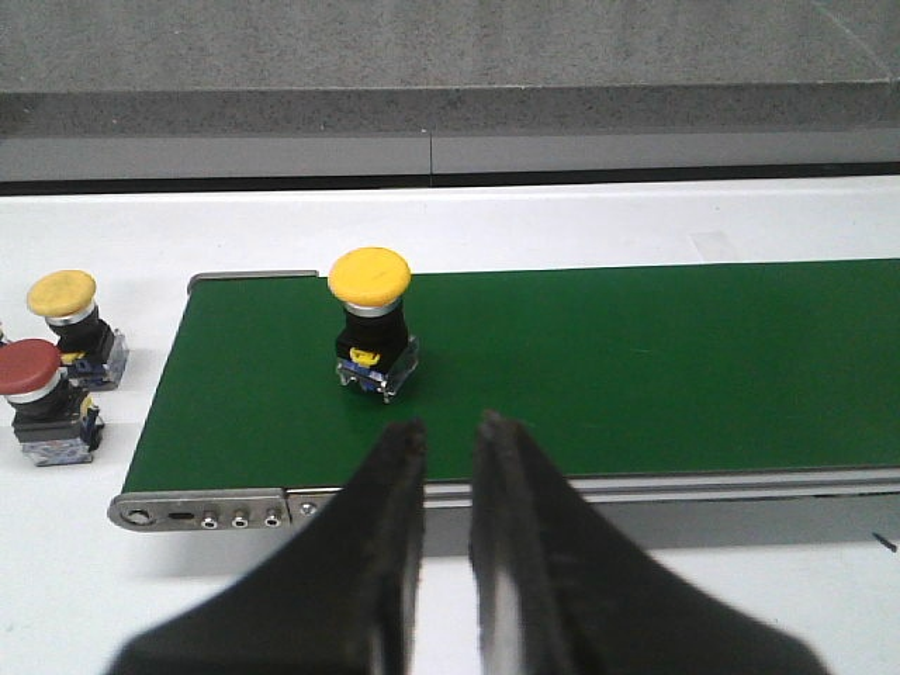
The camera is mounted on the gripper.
Quick one: the yellow button located at column 370, row 277 narrower than 2cm? Yes or no? No
If we moved the red button located at column 30, row 362 instead of the camera, which way sideways would it need to go to be horizontally centred in the photo? right
In terms of the image's left and right, which way does the red button located at column 30, row 362 go to reach the yellow button located at column 370, row 277? right
